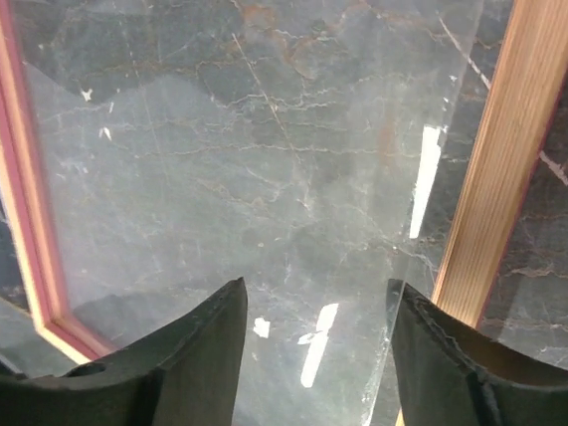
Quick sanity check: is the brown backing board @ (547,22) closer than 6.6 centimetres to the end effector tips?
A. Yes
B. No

B. No

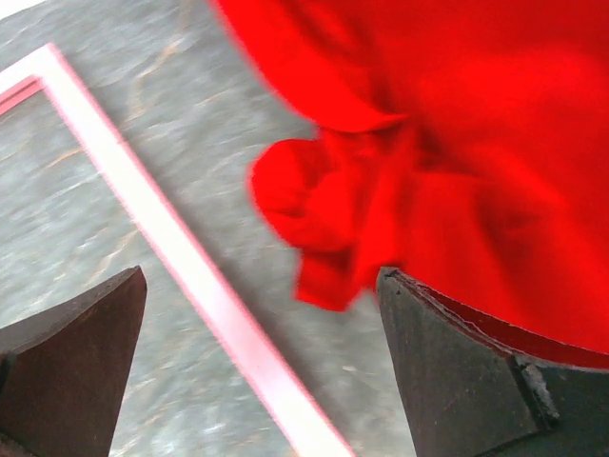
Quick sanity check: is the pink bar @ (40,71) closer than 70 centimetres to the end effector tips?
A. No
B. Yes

B. Yes

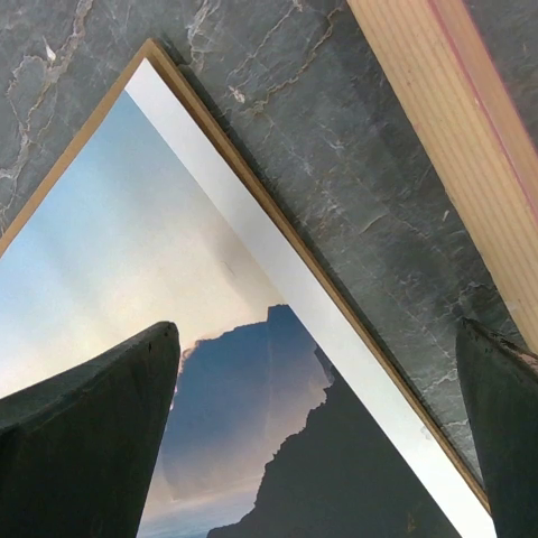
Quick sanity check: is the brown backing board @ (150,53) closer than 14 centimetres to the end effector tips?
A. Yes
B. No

A. Yes

